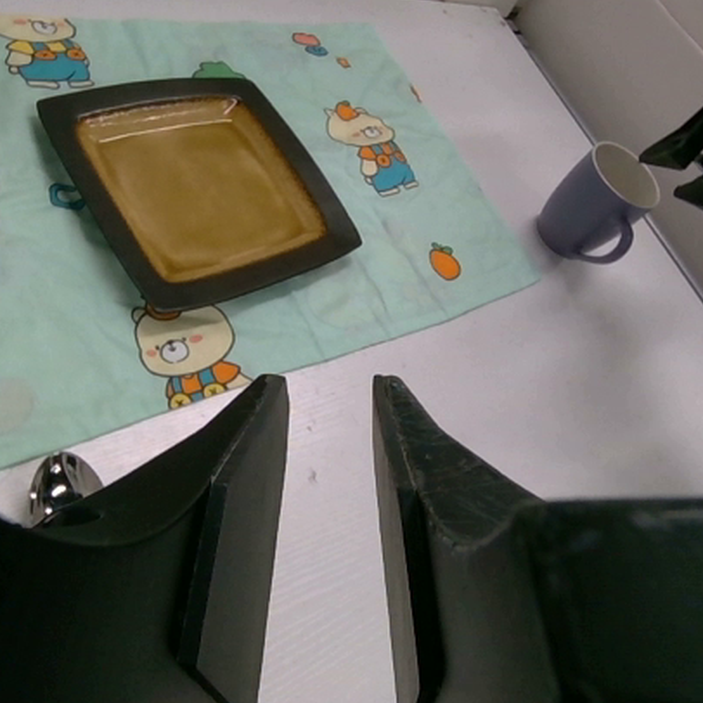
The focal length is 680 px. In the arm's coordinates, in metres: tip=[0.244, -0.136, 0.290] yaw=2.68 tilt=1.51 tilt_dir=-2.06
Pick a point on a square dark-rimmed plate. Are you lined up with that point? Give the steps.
Square dark-rimmed plate: at (212, 203)
Spot straight below the gripper: (120, 623)
Offset right in the picture ≈ 0.010 m
Offset up in the picture ≈ 0.302 m
Picture right, in the arm's axes = (cos(yaw), sin(yaw)) = (cos(2.68), sin(2.68)) = (-0.895, 0.445)
Picture up, in the arm's axes = (-sin(yaw), cos(yaw)) = (-0.445, -0.895)
Move = offset right × picture right + offset up × picture up = 0.010 × (-0.895, 0.445) + 0.302 × (-0.445, -0.895) = (-0.143, -0.266) m
Goal = tip + move = (0.244, -0.136) + (-0.143, -0.266) = (0.101, -0.402) m
Length of the move = √((-0.143)² + (-0.266)²) = 0.302 m
Lined up (within 0.02 m)? 0.302 ≥ 0.02, so no
